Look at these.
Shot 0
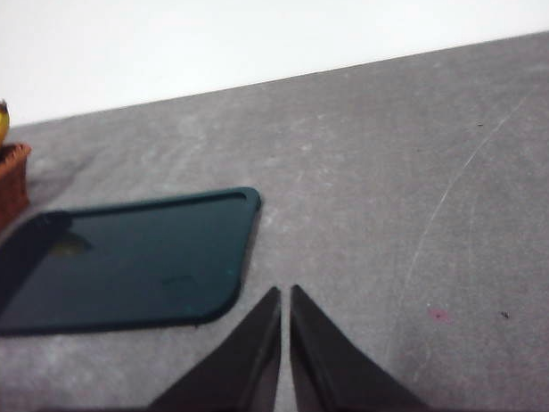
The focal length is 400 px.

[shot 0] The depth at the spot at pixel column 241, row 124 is fifty-seven centimetres.
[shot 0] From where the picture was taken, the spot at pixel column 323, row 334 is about nine centimetres away.
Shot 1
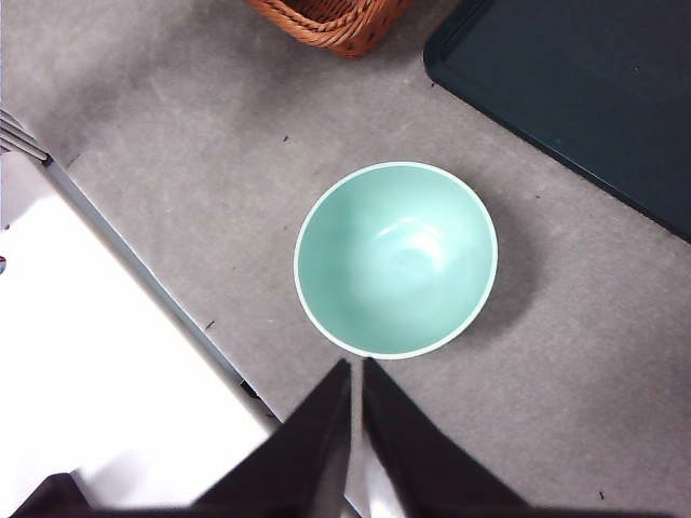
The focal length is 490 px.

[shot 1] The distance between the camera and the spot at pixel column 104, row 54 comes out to forty-eight centimetres.
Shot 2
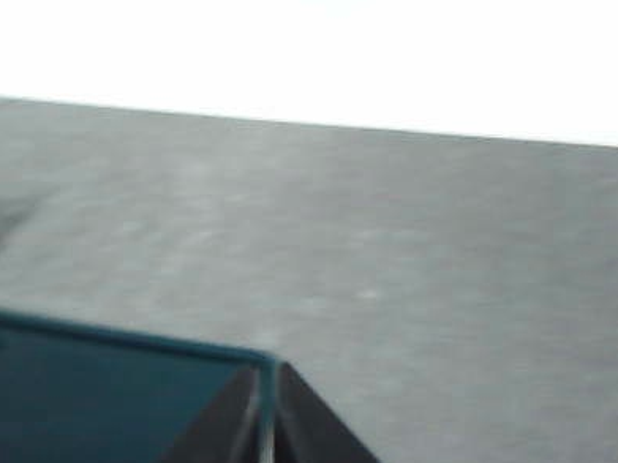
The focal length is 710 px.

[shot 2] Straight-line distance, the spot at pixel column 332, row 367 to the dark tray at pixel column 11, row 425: twenty centimetres.
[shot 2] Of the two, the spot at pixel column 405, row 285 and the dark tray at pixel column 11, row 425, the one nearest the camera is the dark tray at pixel column 11, row 425.
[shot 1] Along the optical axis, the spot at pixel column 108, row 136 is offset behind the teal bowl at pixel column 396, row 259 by eleven centimetres.
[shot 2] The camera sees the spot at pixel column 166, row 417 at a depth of forty-three centimetres.
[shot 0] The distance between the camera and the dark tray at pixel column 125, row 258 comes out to thirty-six centimetres.
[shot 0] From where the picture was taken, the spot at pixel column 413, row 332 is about twenty-four centimetres away.
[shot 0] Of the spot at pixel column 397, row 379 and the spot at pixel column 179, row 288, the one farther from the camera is the spot at pixel column 179, row 288.
